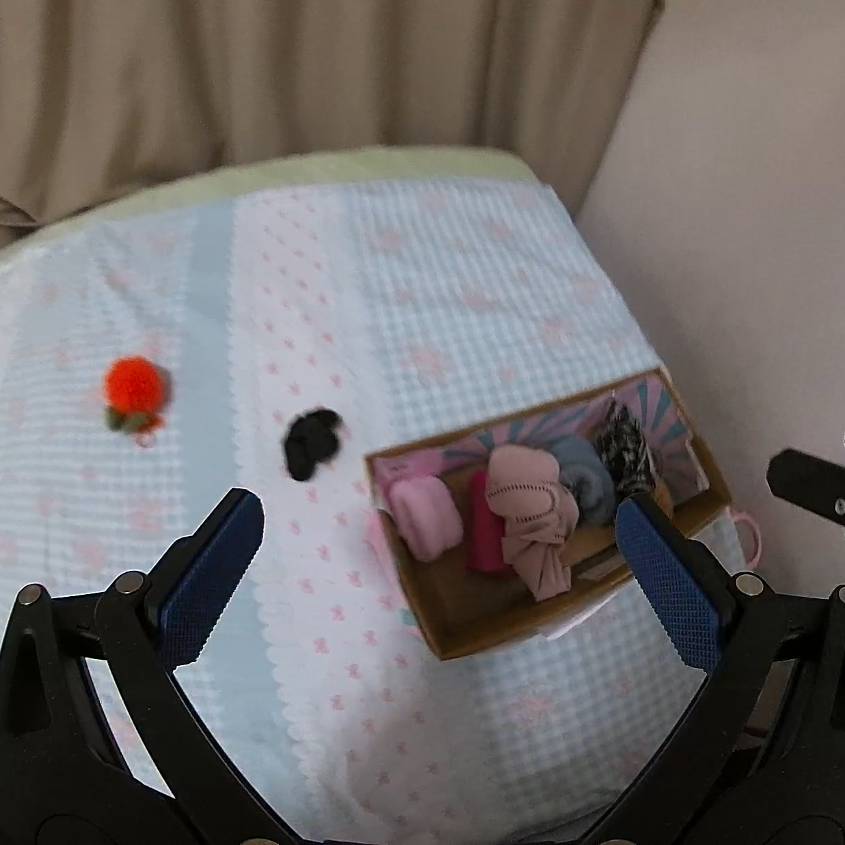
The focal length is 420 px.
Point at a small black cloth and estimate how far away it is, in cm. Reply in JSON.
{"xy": [310, 441], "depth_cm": 37.8}
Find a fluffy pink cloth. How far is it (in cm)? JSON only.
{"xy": [526, 491], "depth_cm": 34.1}
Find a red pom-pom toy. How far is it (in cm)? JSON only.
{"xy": [135, 390], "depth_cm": 36.3}
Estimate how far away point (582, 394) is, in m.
0.36
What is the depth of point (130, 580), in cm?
6.3
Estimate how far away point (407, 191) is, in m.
0.60
